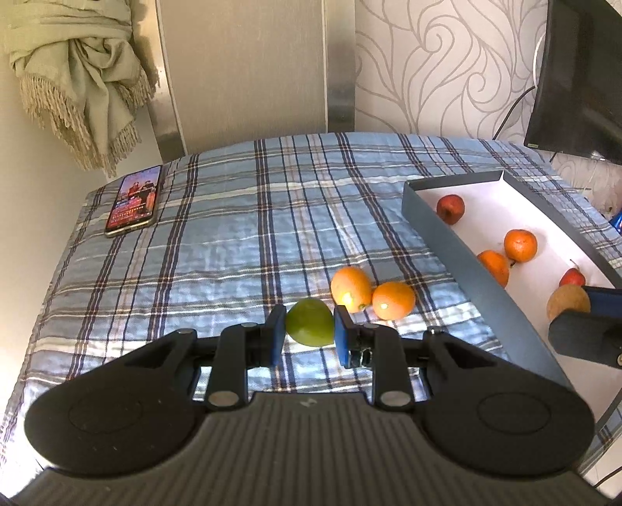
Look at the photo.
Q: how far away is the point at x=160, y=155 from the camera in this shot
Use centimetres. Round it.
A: Approximately 52 cm
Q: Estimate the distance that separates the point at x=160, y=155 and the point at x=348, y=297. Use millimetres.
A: Approximately 499 mm
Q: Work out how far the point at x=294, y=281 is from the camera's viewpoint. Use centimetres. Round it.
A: Approximately 26 cm
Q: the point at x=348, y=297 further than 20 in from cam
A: No
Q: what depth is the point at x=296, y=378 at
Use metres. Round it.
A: Approximately 0.19 m
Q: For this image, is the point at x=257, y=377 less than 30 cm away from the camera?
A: Yes
